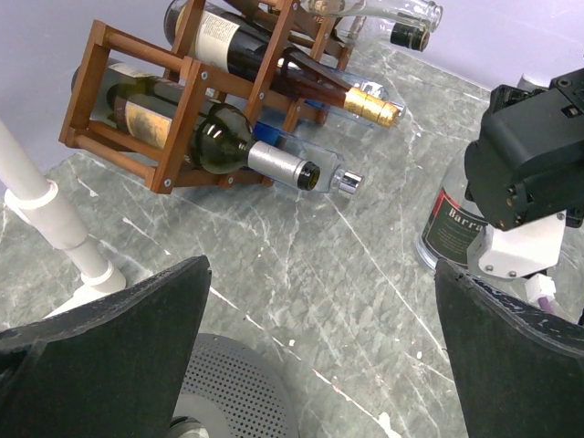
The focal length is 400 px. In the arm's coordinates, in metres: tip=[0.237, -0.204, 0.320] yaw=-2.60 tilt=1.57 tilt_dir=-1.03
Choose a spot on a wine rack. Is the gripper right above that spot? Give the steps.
Wine rack: at (86, 134)
Spot straight below the gripper: (320, 433)
Gap right in the image ≈ -0.245 m
Gap up in the image ≈ 0.234 m
Image right, in the arm's axes = (cos(yaw), sin(yaw)) = (cos(-2.60), sin(-2.60)) = (-0.857, -0.516)
Image up, in the arm's axes = (-sin(yaw), cos(yaw)) = (0.516, -0.857)
Move = gap right × image right + gap up × image up = -0.245 × (-0.857, -0.516) + 0.234 × (0.516, -0.857) = (0.331, -0.074) m
New position = tip + move = (0.237, -0.204) + (0.331, -0.074) = (0.568, -0.278) m
Distance to move = √(0.331² + (-0.074)²) = 0.339 m
Lined up (within 0.02 m)? 0.339 ≥ 0.02, so no
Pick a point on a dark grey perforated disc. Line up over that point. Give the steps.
Dark grey perforated disc: at (231, 376)
Spot straight below the gripper: (320, 433)
Gap right in the image ≈ -0.081 m
Gap up in the image ≈ 0.032 m
Image right, in the arm's axes = (cos(yaw), sin(yaw)) = (cos(-2.60), sin(-2.60)) = (-0.857, -0.516)
Image up, in the arm's axes = (-sin(yaw), cos(yaw)) = (0.516, -0.857)
Move = gap right × image right + gap up × image up = -0.081 × (-0.857, -0.516) + 0.032 × (0.516, -0.857) = (0.086, 0.014) m
New position = tip + move = (0.237, -0.204) + (0.086, 0.014) = (0.323, -0.190) m
Distance to move = √(0.086² + 0.014²) = 0.087 m
Already lined up (within 0.02 m)? 0.087 ≥ 0.02, so no
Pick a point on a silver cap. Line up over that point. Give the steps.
Silver cap: at (352, 178)
Spot straight below the gripper: (320, 433)
Gap right in the image ≈ 0.030 m
Gap up in the image ≈ 0.260 m
Image right, in the arm's axes = (cos(yaw), sin(yaw)) = (cos(-2.60), sin(-2.60)) = (-0.857, -0.516)
Image up, in the arm's axes = (-sin(yaw), cos(yaw)) = (0.516, -0.857)
Move = gap right × image right + gap up × image up = 0.030 × (-0.857, -0.516) + 0.260 × (0.516, -0.857) = (0.108, -0.238) m
New position = tip + move = (0.237, -0.204) + (0.108, -0.238) = (0.345, -0.442) m
Distance to move = √(0.108² + (-0.238)²) = 0.261 m
Already lined up (within 0.02 m)? 0.261 ≥ 0.02, so no
